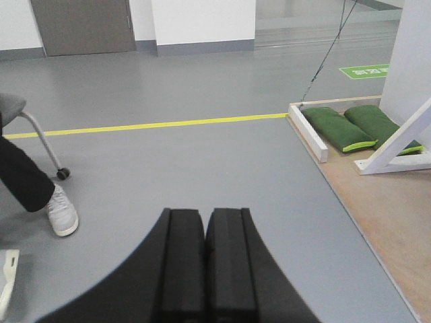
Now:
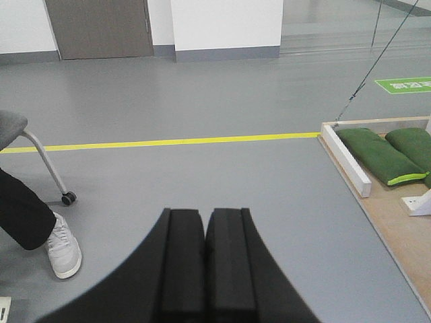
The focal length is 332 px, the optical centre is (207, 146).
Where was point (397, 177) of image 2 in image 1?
[351, 144]
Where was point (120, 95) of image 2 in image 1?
[105, 87]
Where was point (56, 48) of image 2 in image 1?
[41, 45]
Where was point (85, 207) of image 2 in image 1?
[79, 180]
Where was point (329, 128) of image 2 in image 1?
[295, 107]
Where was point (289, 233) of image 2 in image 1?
[259, 192]
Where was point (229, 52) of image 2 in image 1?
[208, 46]
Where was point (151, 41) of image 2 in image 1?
[134, 37]
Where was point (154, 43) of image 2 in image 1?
[136, 38]
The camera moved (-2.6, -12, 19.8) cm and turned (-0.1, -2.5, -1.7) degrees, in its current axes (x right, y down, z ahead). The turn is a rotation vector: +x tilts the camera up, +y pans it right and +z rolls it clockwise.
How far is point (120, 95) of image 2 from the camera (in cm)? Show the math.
Match in image 1: (105, 87)
Lens distortion: small
With the camera's turn undone = (105, 87) rotated by (0.1, 2.5, 1.7) degrees = (122, 84)
Shift in y = 84 - 95 = -11 px
Pixels from centre = 84 - 146 = -62 px
Depth = (focal length * move down - pixels from centre * move ahead) / shift = (332 * (-12) - (-62) * 19.8) / (-11) = (-3984 - (-1227.6)) / (-11) = -2756.4 / (-11) = 250.6 cm
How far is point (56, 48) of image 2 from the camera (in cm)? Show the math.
Match in image 1: (41, 45)
Lens distortion: small
With the camera's turn undone = (41, 45) rotated by (0.1, 2.5, 1.7) degrees = (62, 42)
Shift in x = 62 - 56 = 6 px, too small to triangulate
Depth ≈ 322.7 cm
